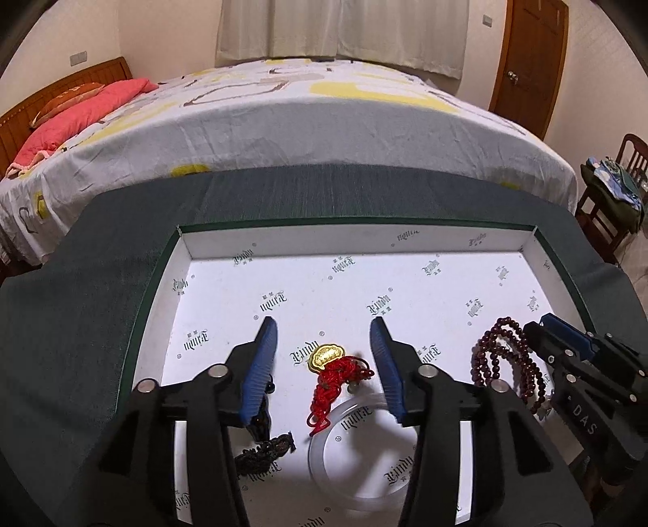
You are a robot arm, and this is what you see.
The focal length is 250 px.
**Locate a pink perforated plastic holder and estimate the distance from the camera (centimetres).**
I can't tell, because I don't see any pink perforated plastic holder.

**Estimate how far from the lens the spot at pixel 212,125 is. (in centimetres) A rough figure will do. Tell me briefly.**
Maybe 31 cm.

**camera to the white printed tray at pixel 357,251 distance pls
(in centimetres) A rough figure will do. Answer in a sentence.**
It's 19 cm away.

